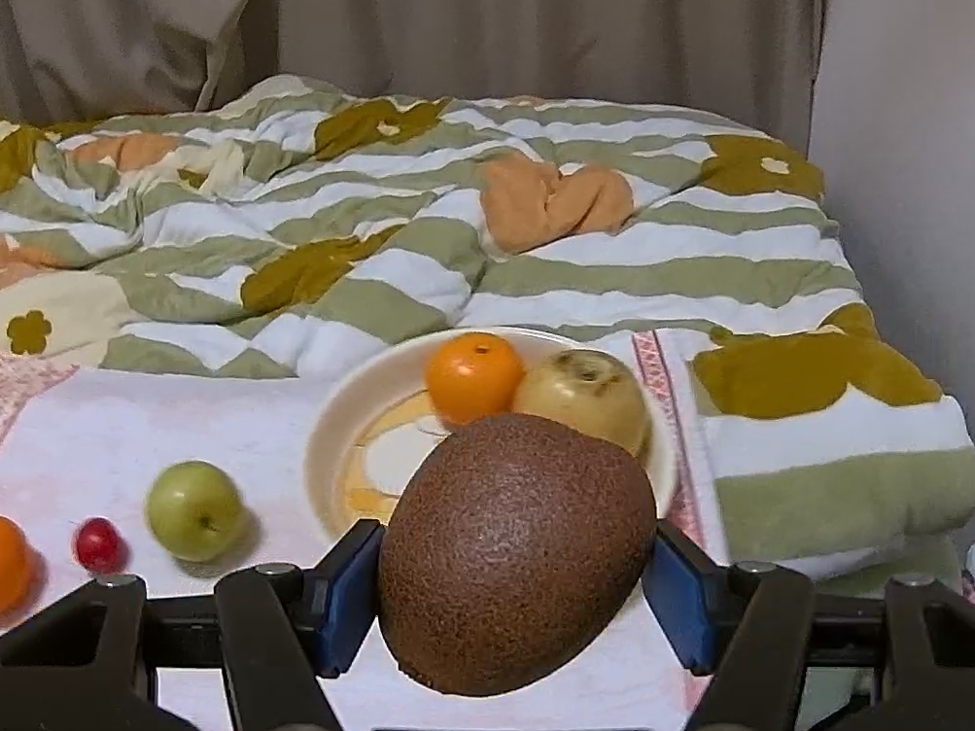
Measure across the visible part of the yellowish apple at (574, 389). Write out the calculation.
Physical span ≈ 6.8 cm
Endpoints: (529, 371), (651, 419)
Span in the image = √((651 − 529)² + (419 − 371)²) = 131 px
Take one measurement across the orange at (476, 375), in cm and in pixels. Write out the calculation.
Physical span ≈ 5.8 cm
Endpoints: (426, 390), (523, 362)
Span in the image = √((523 − 426)² + (390 − 362)²) = 101 px
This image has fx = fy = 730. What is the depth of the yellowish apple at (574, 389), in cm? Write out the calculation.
Depth = focal length × physical span / span in the image = 730 × 6.8 / 131 = 37.9 cm
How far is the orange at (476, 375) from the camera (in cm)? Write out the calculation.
Depth = focal length × physical span / span in the image = 730 × 5.8 / 101 = 41.9 cm
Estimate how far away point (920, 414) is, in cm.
54.0
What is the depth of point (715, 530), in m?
0.366
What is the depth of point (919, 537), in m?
0.533
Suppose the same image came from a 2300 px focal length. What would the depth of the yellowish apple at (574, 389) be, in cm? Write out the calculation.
Depth = focal length × physical span / span in the image = 2300 × 6.8 / 131 = 119.4 cm
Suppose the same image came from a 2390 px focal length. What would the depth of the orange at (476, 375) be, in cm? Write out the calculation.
Depth = focal length × physical span / span in the image = 2390 × 5.8 / 101 = 137.2 cm
